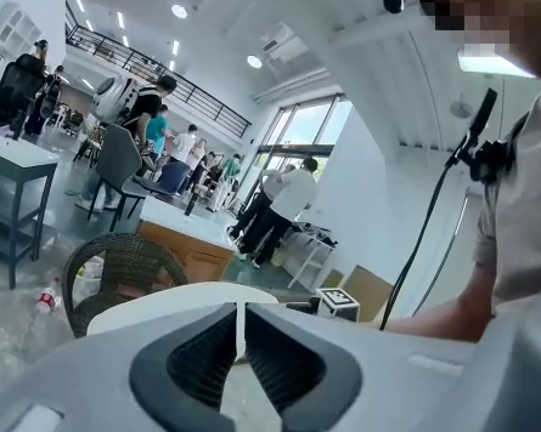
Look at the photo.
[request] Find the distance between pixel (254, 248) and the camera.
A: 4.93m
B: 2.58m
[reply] B
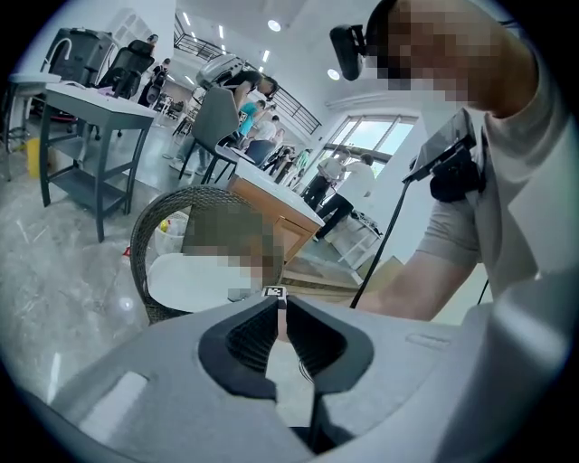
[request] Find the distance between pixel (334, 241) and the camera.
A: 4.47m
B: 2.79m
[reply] B
